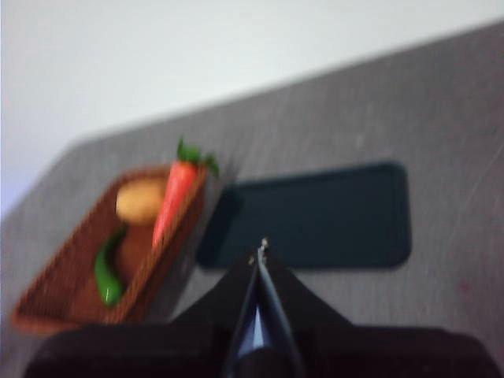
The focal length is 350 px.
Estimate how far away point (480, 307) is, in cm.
30.6
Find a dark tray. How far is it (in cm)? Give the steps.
Pixel: (316, 216)
Edges: (212, 216), (409, 215)
Apparent span = √((409 − 212)² + (216 − 215)²) = 197 px
Actual span ≈ 27.1 cm
Depth = focal length × actual span / apparent span = 350 × 27.1 / 197 = 48.1 cm
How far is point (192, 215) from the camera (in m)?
0.515
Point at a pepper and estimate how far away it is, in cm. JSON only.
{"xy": [109, 276], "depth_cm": 48.3}
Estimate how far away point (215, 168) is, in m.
0.564
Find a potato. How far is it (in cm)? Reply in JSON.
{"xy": [140, 199], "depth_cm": 52.2}
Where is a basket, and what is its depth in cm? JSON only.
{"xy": [63, 296], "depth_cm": 49.7}
